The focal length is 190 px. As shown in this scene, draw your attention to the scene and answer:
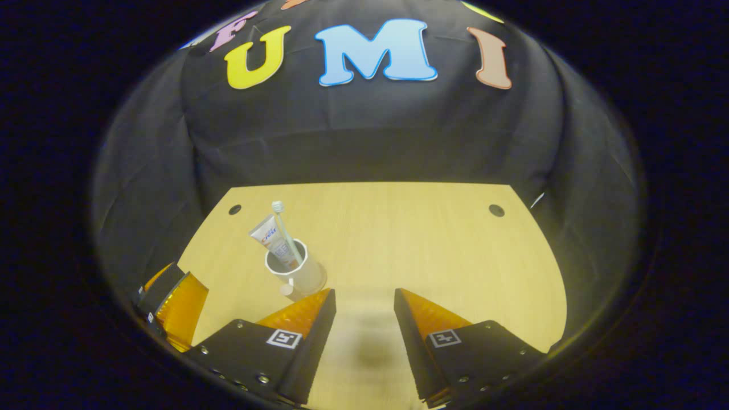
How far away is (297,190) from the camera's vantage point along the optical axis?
2.037 ft

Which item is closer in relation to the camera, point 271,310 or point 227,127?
point 271,310

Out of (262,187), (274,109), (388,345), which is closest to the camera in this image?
(388,345)

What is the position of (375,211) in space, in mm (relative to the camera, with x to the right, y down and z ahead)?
(27, 5, 524)

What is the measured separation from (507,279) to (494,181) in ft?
1.555

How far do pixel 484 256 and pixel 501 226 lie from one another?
0.459ft

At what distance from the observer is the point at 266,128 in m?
0.591

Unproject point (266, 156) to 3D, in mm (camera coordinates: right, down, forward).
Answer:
(-430, -263, 679)

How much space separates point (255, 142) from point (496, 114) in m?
0.939

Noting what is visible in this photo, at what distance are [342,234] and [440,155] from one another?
44.9 cm

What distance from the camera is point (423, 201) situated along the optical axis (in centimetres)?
54.4

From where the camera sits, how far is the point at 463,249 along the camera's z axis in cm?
39.9

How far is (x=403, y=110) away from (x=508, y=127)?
393mm

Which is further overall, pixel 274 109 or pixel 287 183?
pixel 287 183

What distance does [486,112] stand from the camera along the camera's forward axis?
0.427 meters

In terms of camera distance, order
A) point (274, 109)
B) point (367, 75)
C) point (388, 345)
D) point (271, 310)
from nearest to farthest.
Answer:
1. point (388, 345)
2. point (271, 310)
3. point (367, 75)
4. point (274, 109)

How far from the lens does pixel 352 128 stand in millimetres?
566

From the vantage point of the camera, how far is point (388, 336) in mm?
262

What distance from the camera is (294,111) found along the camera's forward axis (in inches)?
21.18

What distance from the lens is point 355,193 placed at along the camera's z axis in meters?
0.589

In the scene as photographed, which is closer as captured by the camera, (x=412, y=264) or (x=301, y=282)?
(x=301, y=282)

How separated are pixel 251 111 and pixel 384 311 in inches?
34.36

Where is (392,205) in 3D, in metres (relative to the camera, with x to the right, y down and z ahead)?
(0.079, -0.014, 0.540)
